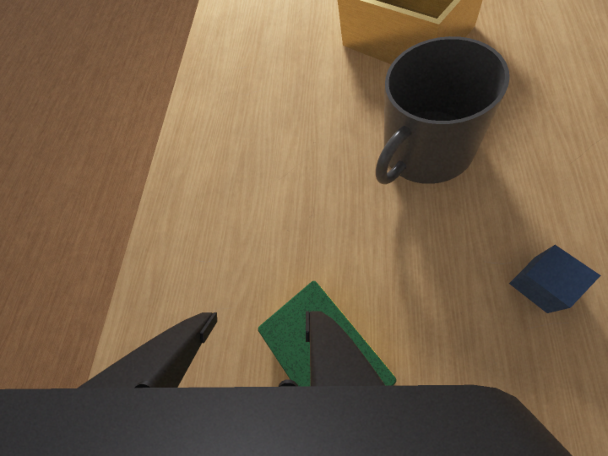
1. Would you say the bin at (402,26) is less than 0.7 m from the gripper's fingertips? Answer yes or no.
yes
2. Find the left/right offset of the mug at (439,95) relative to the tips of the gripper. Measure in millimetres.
155 right
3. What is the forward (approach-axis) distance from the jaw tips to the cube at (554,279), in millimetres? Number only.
79
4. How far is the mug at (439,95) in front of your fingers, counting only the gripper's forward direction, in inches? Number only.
7.6
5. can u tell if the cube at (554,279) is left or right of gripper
right
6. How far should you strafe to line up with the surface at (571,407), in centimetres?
21.0 right
